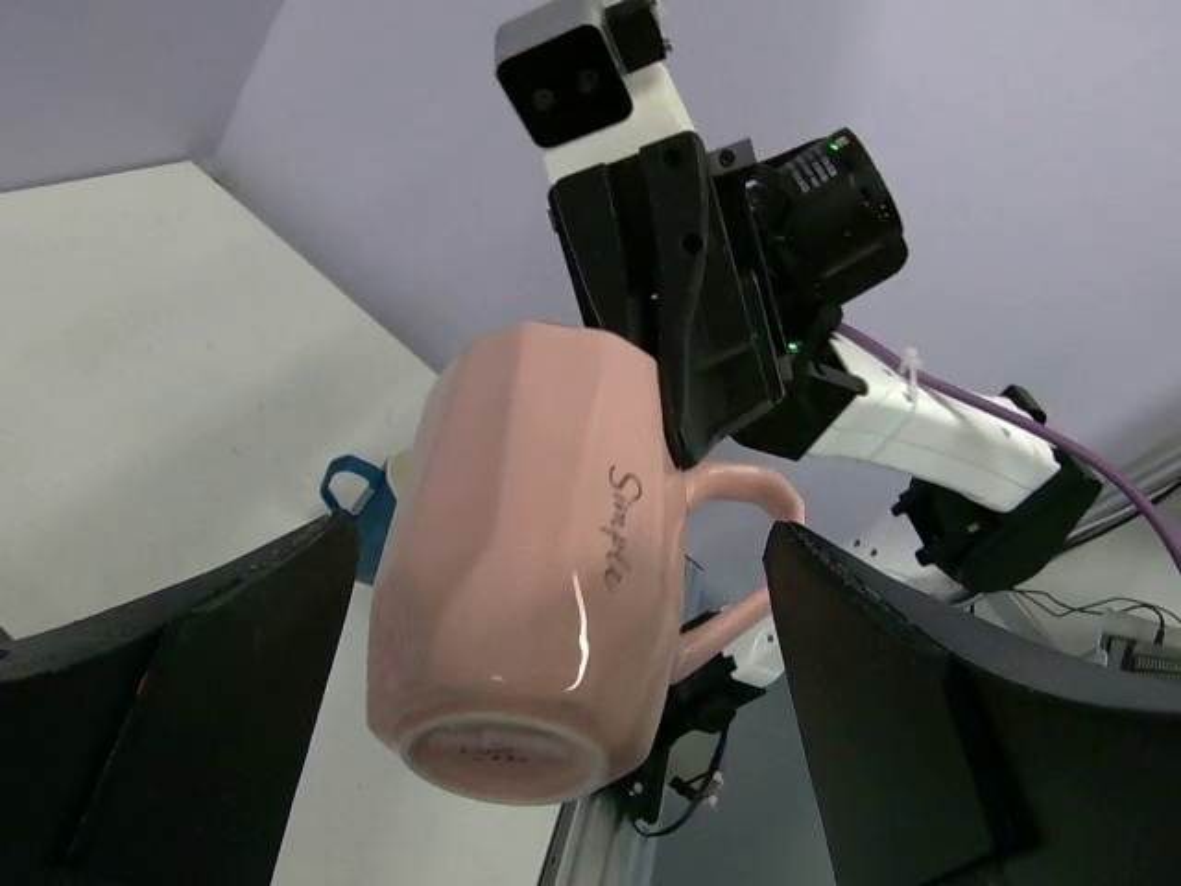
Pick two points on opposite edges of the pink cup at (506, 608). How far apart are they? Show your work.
Physical span ≈ 10.2 cm
Edges: (389, 748), (661, 427)
Span in pixels = √((661 − 389)² + (748 − 427)²) = 421 px
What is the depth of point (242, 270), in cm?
75.5
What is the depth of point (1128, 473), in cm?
77.4
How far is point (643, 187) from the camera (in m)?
0.25
